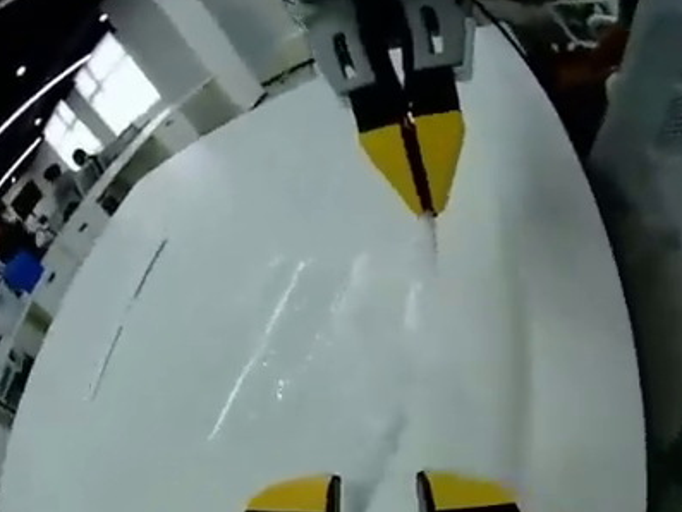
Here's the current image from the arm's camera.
Does pixel <562, 371> lie farther from the camera than pixel <543, 191>? No
At what distance from the camera does pixel <488, 414> appear? No need to be exact. 165 mm
Camera-to-pixel <547, 440> range? No need to be exact. 140 mm
What is the depth value of pixel <296, 282>? No need to be exact. 314 mm
Guess how far pixel <189, 262> is from the lens. No need to be exact. 460 mm
the depth at pixel <117, 447>? No need to be exact. 304 mm
